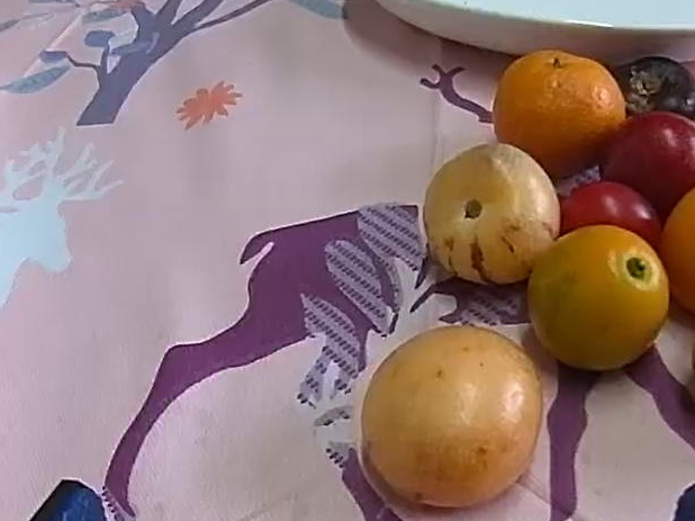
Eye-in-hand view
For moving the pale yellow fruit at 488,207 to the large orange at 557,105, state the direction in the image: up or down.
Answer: Up.
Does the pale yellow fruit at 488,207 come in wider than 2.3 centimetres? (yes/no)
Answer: Yes.
